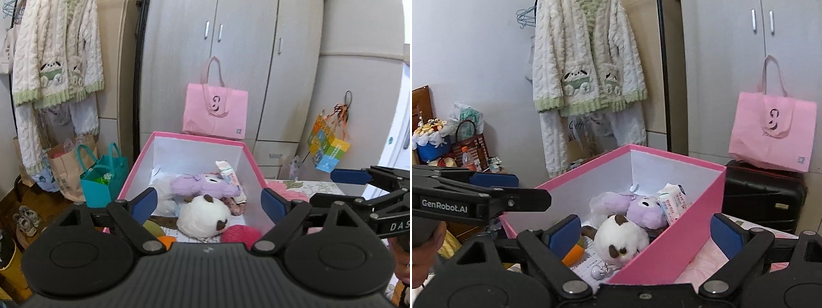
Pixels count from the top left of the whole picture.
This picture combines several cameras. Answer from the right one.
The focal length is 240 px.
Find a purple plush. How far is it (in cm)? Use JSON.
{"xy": [641, 208], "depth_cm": 31.6}
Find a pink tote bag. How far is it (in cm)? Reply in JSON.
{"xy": [774, 133], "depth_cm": 76.4}
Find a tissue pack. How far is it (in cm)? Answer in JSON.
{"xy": [673, 200], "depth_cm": 32.2}
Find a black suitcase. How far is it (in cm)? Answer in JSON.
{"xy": [763, 196], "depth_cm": 76.1}
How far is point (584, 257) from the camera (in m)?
0.341
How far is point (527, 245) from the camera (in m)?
0.076
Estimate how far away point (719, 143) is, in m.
1.032
